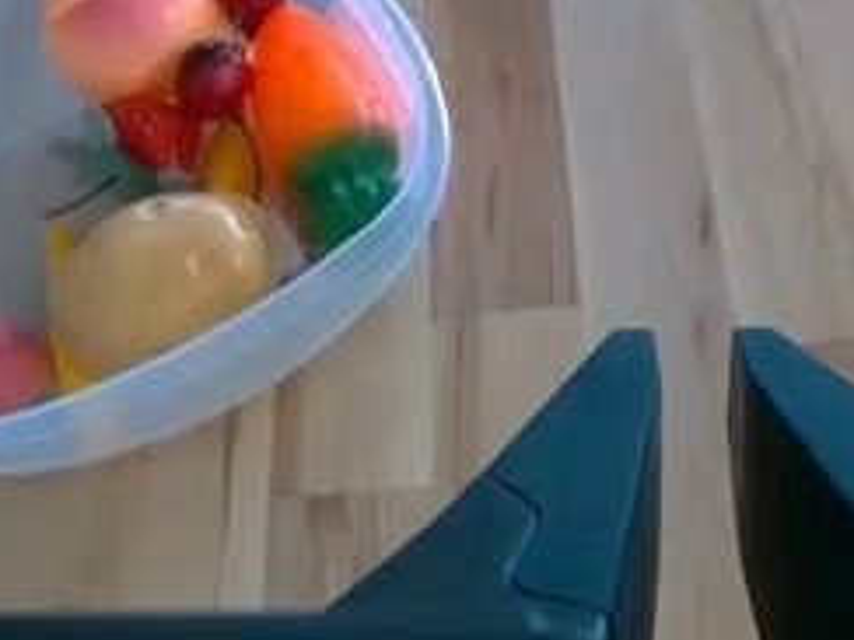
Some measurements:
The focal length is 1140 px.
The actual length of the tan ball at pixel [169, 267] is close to 5.8 centimeters.
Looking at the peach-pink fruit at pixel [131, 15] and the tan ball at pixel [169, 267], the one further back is the peach-pink fruit.
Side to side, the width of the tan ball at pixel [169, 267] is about 3.8 centimeters.
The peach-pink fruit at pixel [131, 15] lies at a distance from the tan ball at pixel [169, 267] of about 8.9 centimeters.
